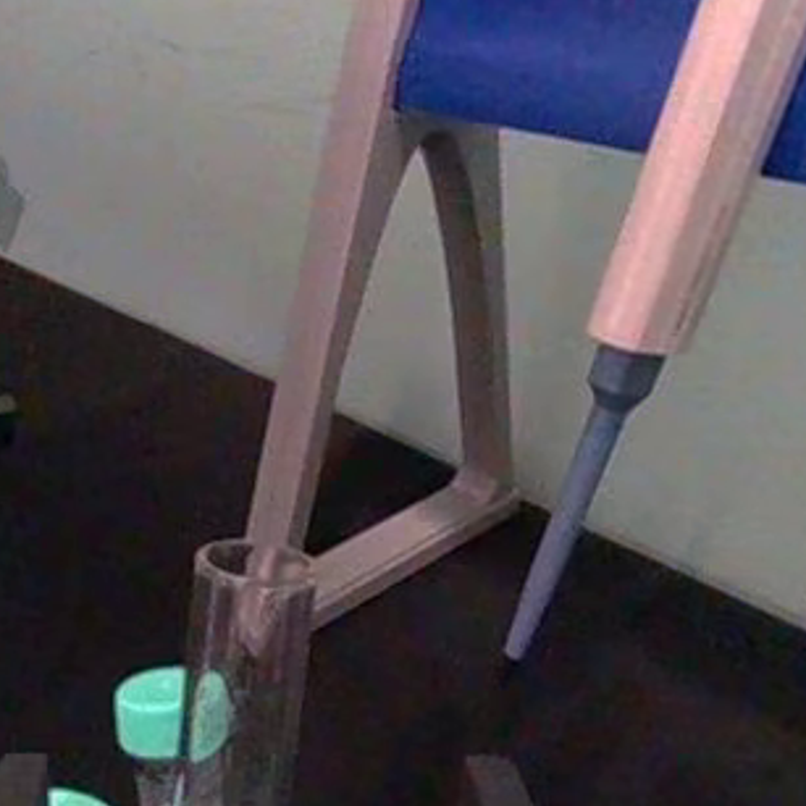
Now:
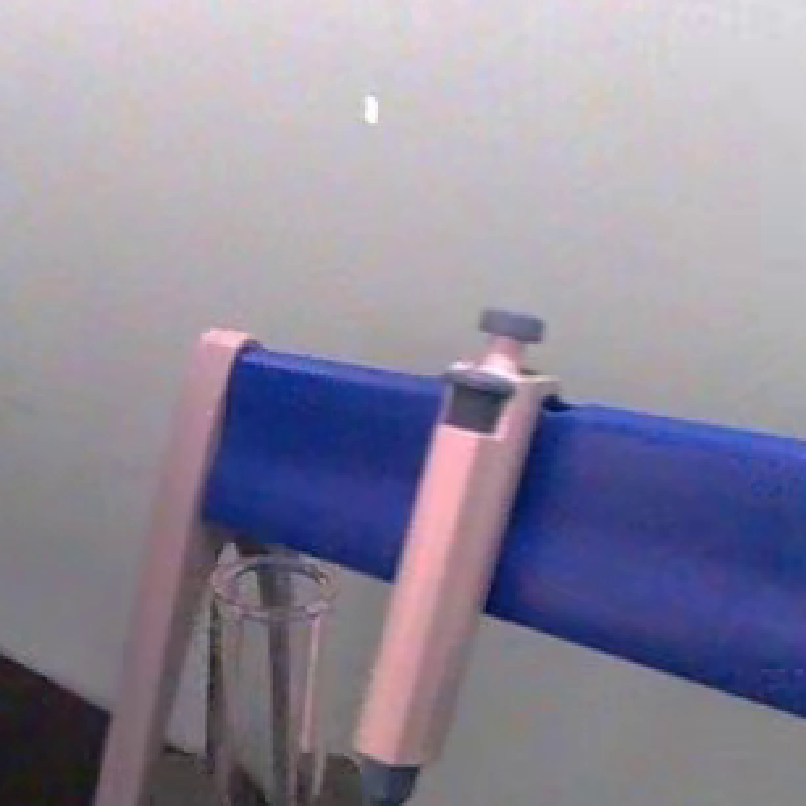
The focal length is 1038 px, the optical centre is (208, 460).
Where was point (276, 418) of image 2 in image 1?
out of view
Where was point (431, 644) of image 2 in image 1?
[697, 201]
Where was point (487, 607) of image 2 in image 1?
[765, 166]
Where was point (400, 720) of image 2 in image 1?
[649, 297]
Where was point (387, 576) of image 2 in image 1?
[629, 143]
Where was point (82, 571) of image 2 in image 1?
[236, 228]
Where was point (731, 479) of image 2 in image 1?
out of view
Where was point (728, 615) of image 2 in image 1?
out of view
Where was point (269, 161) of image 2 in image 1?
out of view
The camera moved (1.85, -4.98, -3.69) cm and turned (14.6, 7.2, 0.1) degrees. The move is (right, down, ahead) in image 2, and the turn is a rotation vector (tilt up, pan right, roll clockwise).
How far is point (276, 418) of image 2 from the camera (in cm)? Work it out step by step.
Same point in image 1: out of view, so can't triangulate
Depth by eye ≈ 37.7 cm
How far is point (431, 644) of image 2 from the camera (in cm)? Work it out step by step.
Same point in image 1: (697, 201)
Lens distortion: small
Without the rotation = (697, 201) rotated by (-14.6, -7.2, -0.1) degrees = (534, 476)
Shift in y = 476 − 644 = -168 px
Pixels from centre = 476 − 460 = 16 px
Depth = (focal length × move down − pixels from centre × move ahead) ÷ shift = (1038 × (-4.98) − 16 × (-3.69)) ÷ (-168) = (-5169.24 − (-59.04)) ÷ (-168) = -5110.2 ÷ (-168) = 30.4 cm
